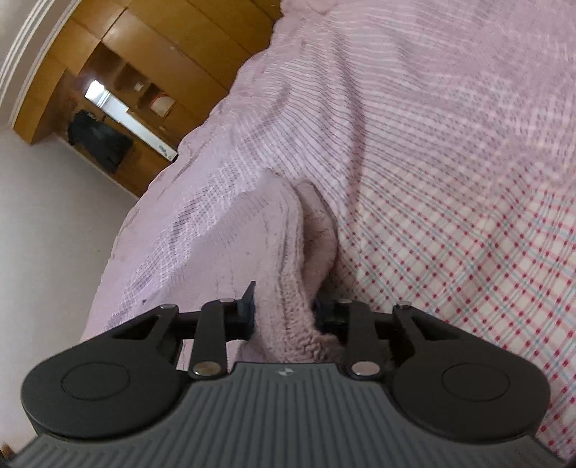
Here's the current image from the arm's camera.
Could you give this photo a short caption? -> A black gripper pinches a bunched piece of pale fabric above a pink patterned sheet.
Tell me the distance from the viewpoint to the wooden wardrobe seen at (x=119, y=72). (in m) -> 2.26 m.
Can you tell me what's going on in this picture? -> A black two-fingered gripper is holding a gathered pale pinkish cloth over a pink patterned sheet, with open wooden storage furniture in the background.
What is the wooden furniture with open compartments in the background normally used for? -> It is normally used for storing clothes and other belongings.
